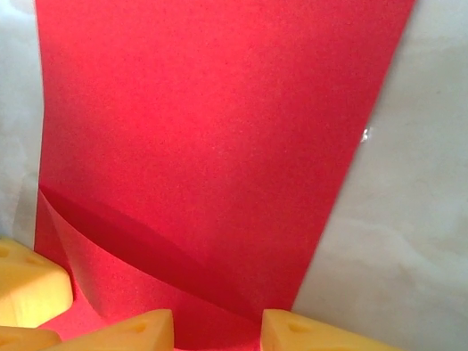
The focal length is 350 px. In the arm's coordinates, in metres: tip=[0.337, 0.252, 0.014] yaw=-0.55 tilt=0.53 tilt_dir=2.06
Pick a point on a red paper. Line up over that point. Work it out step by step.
Red paper: at (209, 101)
Where the gripper would land: (227, 316)
Gap right in the picture ≈ -0.004 m
Gap up in the picture ≈ 0.058 m
Picture right, in the arm's axes = (cos(yaw), sin(yaw)) = (cos(-0.55), sin(-0.55)) = (0.853, -0.523)
Picture up, in the arm's axes = (-sin(yaw), cos(yaw)) = (0.523, 0.853)
Move = gap right · picture right + gap up · picture up = -0.004 · (0.853, -0.523) + 0.058 · (0.523, 0.853) = (0.027, 0.052) m
Target = tip + move = (0.337, 0.252) + (0.027, 0.052) = (0.364, 0.304) m
Distance to move = √(0.027² + 0.052²) = 0.059 m
Lined up before moving (within 0.02 m)? 0.059 ≥ 0.02, so no
